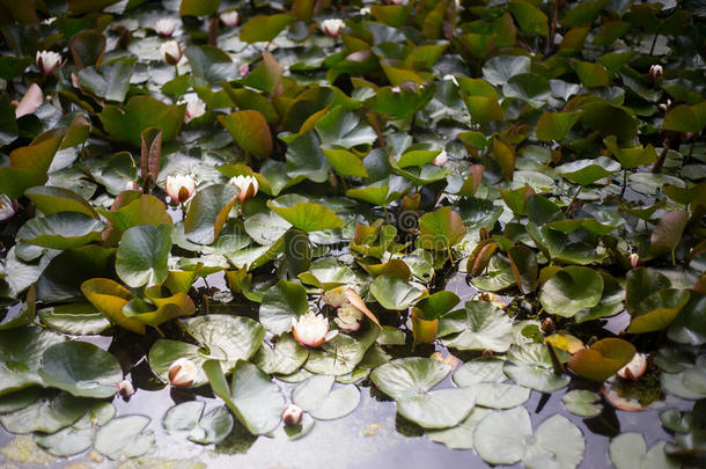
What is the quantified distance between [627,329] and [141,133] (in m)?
1.50

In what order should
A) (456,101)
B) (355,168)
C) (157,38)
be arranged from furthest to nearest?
(157,38), (456,101), (355,168)

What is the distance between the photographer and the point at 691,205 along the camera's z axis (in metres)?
1.55

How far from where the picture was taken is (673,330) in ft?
4.14

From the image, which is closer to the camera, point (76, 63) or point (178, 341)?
point (178, 341)

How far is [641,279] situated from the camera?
4.36ft

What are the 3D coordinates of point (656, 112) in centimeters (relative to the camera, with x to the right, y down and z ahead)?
(110, -44, 208)

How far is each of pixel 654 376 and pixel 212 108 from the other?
1.57m

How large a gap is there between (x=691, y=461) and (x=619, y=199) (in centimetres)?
89

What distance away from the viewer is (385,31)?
234 cm

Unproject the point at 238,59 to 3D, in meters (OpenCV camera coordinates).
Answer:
(-0.48, -0.73, 2.41)

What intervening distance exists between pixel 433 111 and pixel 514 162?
422mm

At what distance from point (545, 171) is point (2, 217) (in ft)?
5.32

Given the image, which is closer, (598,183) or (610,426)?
(610,426)

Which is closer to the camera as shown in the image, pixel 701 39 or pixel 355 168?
pixel 355 168

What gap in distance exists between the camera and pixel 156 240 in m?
1.38

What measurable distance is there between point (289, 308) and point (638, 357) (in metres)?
0.77

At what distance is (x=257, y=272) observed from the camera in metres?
1.51

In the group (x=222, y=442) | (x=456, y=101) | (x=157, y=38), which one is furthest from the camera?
(x=157, y=38)

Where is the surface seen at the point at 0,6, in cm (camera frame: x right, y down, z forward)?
(-146, -94, 238)

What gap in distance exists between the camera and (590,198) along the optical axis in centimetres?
175

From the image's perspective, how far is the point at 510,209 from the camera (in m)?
1.67

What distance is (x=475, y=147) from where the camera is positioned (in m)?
1.87
